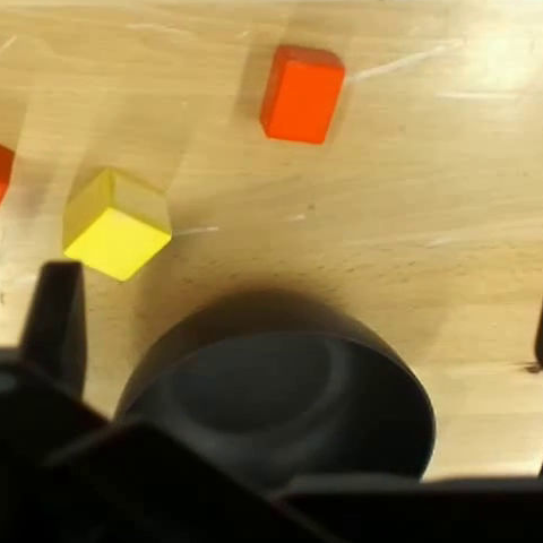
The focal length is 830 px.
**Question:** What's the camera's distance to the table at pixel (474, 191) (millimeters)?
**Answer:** 422 millimeters

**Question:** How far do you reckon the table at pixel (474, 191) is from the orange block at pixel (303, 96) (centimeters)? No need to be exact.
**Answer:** 12 centimeters

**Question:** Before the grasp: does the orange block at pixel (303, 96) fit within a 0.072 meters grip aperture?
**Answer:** Yep

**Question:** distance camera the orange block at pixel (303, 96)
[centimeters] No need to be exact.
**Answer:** 36 centimeters

